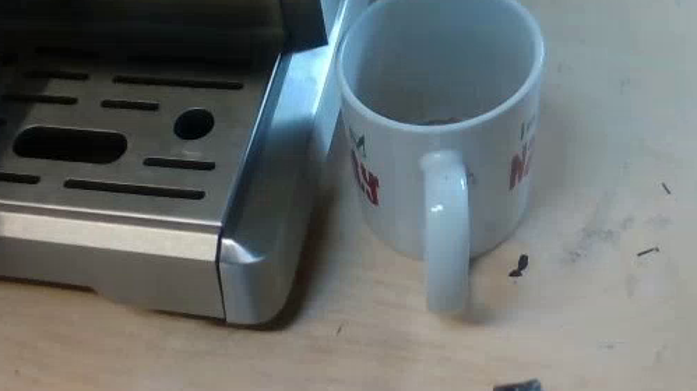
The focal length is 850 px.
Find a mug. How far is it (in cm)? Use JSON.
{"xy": [442, 129], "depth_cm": 31.4}
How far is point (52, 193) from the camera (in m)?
0.377
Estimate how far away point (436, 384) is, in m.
0.361
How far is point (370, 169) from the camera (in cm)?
35.1
